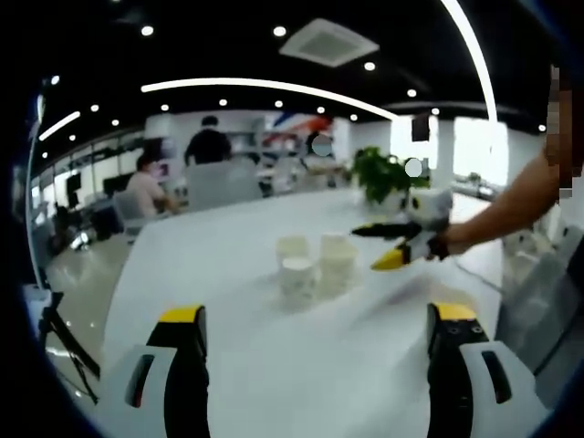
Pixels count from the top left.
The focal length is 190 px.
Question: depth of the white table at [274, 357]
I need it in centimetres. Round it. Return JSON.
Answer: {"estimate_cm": 22}

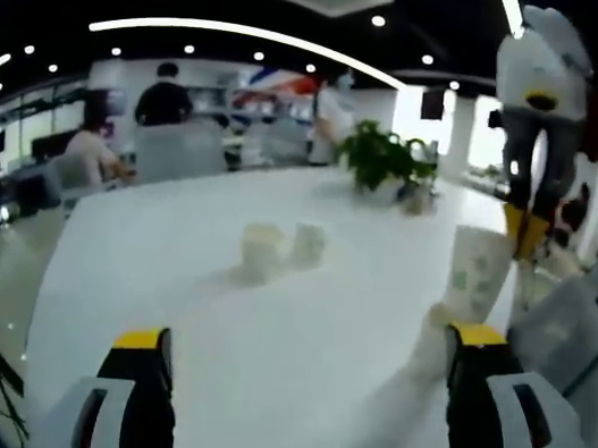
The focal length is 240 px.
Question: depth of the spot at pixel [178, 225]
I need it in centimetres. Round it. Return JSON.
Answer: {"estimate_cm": 57}

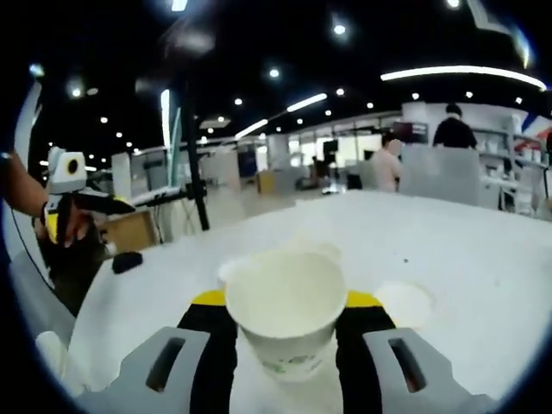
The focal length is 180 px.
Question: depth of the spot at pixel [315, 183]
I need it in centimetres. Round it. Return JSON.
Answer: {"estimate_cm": 577}

